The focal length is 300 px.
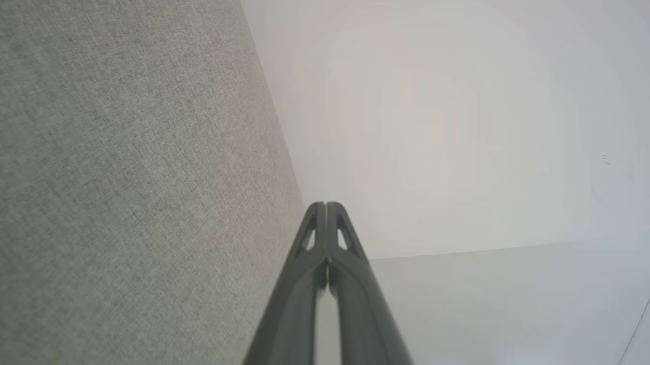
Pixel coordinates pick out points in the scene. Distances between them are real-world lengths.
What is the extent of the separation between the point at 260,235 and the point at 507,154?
50.1cm

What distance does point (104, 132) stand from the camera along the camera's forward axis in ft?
0.49

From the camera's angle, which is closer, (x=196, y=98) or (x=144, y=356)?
(x=144, y=356)

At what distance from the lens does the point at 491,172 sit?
585 mm

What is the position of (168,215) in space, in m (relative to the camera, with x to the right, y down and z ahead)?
(-0.096, 0.020, 0.184)

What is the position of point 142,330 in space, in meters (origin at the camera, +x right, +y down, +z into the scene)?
(-0.096, 0.078, 0.162)

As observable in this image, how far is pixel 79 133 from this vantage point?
0.449ft

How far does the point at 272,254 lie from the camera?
314mm

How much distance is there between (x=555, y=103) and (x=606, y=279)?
45.5 centimetres

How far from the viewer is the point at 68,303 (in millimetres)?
129

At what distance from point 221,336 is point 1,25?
21.4 cm

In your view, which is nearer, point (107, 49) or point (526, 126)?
point (107, 49)

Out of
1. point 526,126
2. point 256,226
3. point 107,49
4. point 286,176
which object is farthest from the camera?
point 526,126

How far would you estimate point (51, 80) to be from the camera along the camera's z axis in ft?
0.42

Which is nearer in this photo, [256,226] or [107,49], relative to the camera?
[107,49]

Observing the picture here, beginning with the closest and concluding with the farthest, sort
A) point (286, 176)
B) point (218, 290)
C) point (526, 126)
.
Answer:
point (218, 290)
point (286, 176)
point (526, 126)

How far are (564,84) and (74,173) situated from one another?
0.62 m

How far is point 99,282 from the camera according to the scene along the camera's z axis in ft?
0.47

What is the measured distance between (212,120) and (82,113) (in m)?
0.10

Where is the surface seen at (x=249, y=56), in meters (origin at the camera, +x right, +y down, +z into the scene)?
(-0.090, -0.150, 0.344)

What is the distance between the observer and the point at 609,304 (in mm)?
650

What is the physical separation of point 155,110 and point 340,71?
392 mm

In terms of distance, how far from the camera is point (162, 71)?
7.56 inches
